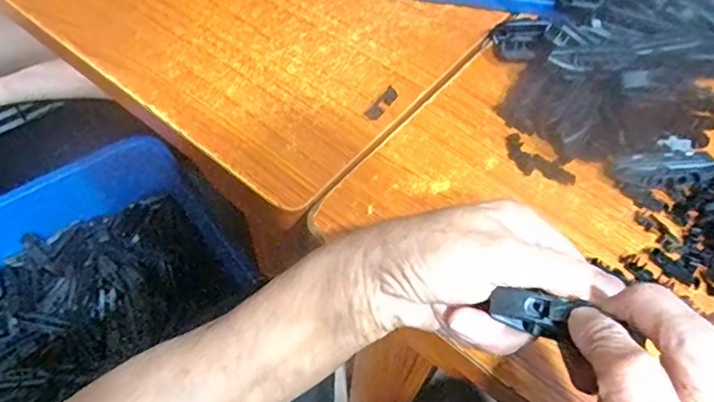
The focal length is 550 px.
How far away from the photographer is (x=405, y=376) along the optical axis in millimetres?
893

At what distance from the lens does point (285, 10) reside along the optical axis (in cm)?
50.0

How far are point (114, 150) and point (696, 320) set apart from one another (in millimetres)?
754

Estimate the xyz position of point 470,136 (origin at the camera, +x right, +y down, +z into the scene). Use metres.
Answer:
(0.086, -0.049, 0.419)

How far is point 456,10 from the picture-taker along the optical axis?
0.51 meters

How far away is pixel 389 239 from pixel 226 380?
113 mm

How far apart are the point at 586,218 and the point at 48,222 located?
72.8 cm

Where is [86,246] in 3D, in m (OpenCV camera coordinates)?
(-0.380, 0.064, 0.773)

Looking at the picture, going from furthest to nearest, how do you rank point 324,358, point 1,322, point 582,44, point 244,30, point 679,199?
1. point 1,322
2. point 244,30
3. point 582,44
4. point 679,199
5. point 324,358

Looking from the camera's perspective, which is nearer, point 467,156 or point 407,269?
point 407,269

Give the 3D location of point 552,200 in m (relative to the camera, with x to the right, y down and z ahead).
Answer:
(0.139, 0.000, 0.391)

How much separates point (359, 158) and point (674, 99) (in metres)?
0.25

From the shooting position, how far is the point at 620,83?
417mm

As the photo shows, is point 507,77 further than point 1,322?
No

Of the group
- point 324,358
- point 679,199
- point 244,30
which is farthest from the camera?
point 244,30

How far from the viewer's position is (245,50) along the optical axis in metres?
0.47

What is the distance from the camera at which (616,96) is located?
416 millimetres

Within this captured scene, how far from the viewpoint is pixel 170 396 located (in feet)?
0.92

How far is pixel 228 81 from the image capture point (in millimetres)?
447

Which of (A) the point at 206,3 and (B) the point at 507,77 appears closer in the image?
(B) the point at 507,77

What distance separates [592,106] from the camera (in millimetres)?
416

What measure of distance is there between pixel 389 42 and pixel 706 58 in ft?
0.85
